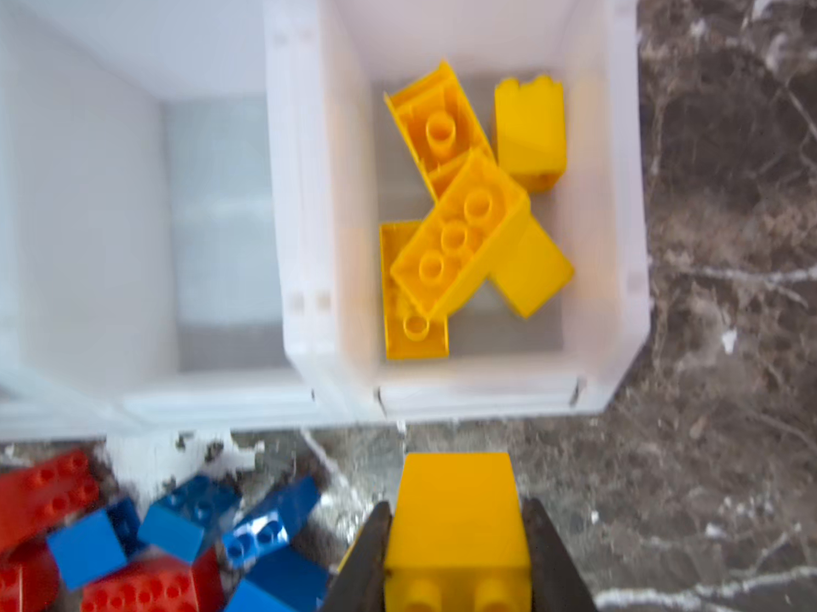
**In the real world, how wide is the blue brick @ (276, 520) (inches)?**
~1.0in

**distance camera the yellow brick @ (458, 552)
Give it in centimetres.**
~7.6cm

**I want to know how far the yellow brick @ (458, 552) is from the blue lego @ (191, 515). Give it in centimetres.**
~18.5cm

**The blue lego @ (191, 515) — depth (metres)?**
~0.190m

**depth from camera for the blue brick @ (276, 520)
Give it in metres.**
~0.180m

